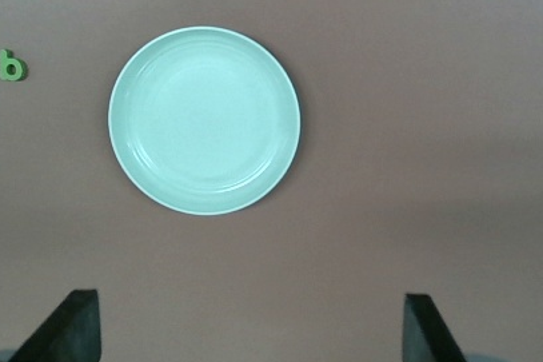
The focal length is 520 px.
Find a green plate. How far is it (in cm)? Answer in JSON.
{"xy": [206, 122], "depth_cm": 55.6}
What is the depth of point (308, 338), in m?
0.604
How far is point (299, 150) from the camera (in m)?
0.566
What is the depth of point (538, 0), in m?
0.541
